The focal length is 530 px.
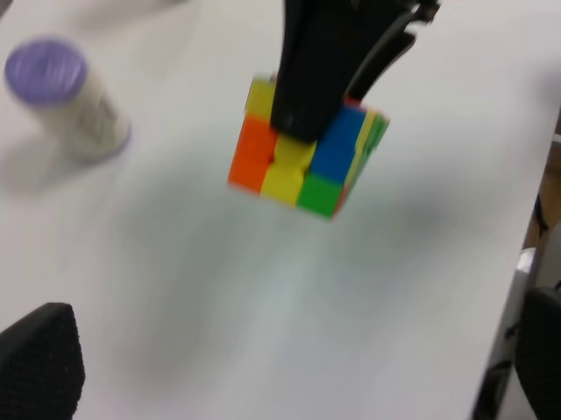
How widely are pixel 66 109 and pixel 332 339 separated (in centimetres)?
28.3

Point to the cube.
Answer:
(302, 149)

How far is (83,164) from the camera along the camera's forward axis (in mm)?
516

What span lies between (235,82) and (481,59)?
253 millimetres

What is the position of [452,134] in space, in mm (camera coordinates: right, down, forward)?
(164, -75, 521)

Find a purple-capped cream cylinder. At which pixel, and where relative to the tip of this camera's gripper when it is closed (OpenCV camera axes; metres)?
(66, 97), offset (-0.167, -0.114, 0.286)

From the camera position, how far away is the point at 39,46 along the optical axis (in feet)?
1.344

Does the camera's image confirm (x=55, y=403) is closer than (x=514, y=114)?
Yes

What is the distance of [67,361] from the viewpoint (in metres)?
0.114

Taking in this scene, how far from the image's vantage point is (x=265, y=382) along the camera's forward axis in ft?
1.437

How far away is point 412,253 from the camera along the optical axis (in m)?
0.477

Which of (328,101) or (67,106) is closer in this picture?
(328,101)

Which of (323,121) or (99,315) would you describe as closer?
(323,121)

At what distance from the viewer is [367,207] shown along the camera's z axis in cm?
49.4

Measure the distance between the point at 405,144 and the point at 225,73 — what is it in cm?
19.7

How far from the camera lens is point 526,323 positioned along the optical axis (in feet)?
0.381

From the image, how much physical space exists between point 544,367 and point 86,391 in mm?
408

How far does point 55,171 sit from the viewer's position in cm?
51.3

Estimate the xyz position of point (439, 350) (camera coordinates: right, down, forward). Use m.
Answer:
(0.130, 0.116, 0.446)
